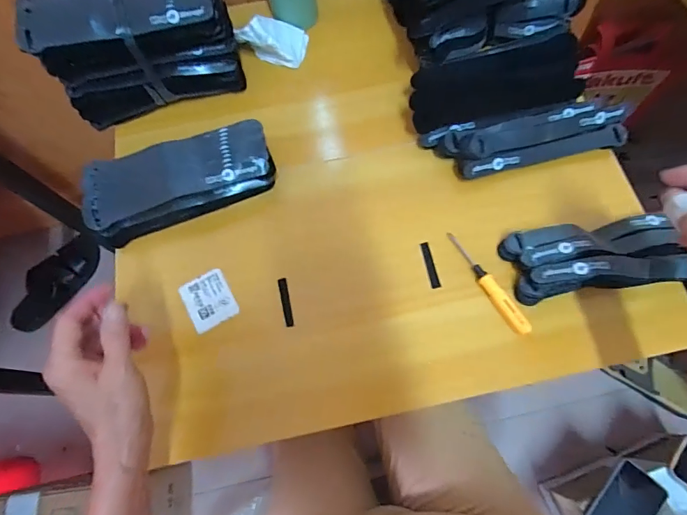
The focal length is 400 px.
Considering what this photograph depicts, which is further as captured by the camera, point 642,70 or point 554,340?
point 642,70

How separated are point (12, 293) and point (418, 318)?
1.12 metres

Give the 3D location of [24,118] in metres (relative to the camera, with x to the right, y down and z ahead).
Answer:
(-0.642, -0.280, 0.816)

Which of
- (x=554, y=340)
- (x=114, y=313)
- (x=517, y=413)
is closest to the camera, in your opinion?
(x=114, y=313)

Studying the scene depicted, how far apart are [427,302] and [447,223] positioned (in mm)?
97

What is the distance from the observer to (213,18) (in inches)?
17.33

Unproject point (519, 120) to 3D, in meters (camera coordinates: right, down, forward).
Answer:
(0.210, -0.164, 0.474)

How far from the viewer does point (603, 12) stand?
745 millimetres

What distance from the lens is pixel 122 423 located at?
0.956ft

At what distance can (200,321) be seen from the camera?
0.43 meters

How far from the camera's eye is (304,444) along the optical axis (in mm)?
474

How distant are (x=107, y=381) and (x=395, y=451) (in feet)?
1.03

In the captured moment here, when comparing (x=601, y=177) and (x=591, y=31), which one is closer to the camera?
(x=601, y=177)

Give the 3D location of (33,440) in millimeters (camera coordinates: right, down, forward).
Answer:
(-695, 410, 906)

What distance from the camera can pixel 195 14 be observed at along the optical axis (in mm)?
435

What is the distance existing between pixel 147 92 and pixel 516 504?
0.63 m

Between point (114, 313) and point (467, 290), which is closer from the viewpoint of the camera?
point (114, 313)

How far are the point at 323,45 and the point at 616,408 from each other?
89.8 cm

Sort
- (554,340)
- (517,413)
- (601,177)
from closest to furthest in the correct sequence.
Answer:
(554,340) < (601,177) < (517,413)

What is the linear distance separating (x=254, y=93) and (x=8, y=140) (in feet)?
1.99

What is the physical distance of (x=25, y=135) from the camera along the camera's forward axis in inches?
32.82

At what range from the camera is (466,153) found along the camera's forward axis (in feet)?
1.48

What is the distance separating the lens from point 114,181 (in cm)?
44.1
